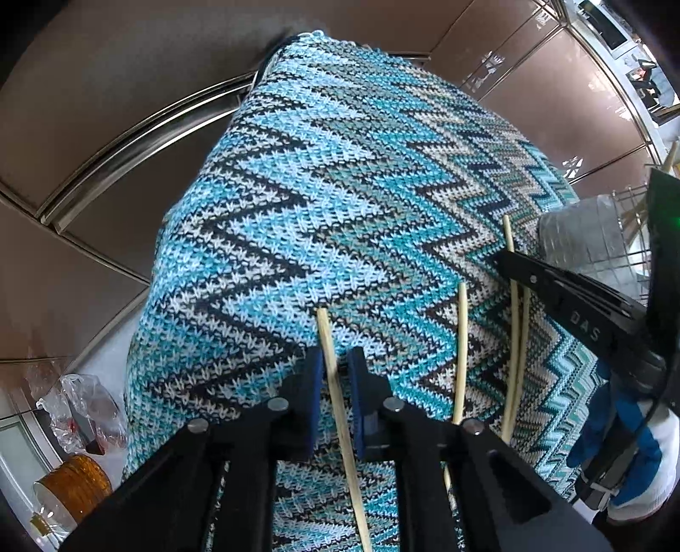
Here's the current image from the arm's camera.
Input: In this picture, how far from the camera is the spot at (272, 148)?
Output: That's 13.2 cm.
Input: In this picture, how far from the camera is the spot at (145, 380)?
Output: That's 9.4 cm.
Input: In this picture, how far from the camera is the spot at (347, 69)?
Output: That's 16.2 cm.
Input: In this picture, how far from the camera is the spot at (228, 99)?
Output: That's 18.5 cm.
